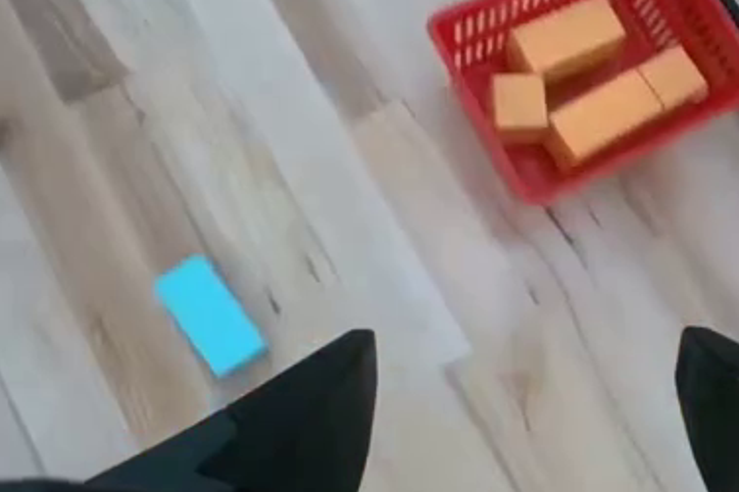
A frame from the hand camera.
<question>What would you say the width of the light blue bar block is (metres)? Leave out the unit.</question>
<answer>0.030</answer>
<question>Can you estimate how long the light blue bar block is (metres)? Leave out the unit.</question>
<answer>0.061</answer>
